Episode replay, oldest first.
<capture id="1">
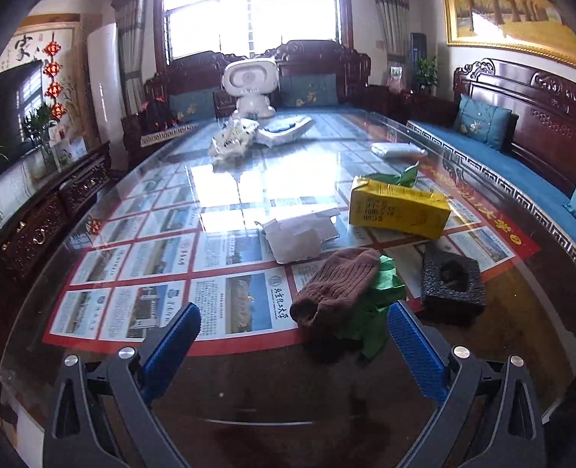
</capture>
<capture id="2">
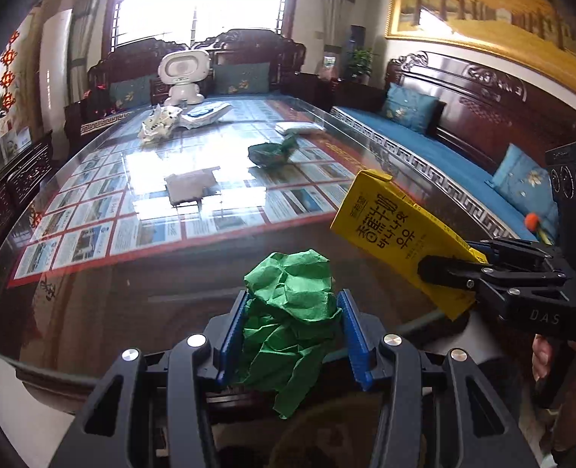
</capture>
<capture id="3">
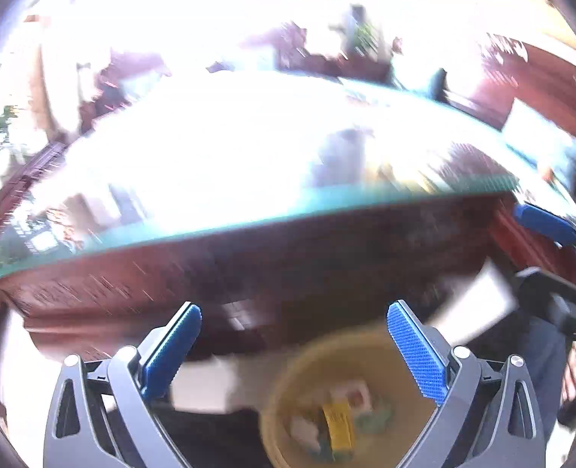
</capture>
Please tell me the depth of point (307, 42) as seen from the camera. It's 1782 mm away.
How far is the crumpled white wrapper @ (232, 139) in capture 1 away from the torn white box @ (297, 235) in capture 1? ~369 mm
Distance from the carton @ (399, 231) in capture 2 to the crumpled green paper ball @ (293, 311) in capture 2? Straight line: 87 mm.
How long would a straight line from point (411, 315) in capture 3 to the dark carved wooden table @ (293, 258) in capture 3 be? About 155 mm, straight-line.
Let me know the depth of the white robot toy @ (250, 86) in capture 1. It's about 888 mm away.
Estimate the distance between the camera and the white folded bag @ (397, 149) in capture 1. Roughly 474 mm from the viewpoint.
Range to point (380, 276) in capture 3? That's 290 mm.
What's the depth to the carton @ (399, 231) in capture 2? 137 mm or so.
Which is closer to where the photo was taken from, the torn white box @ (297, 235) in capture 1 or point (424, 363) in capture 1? It looks like point (424, 363) in capture 1 is nearer.
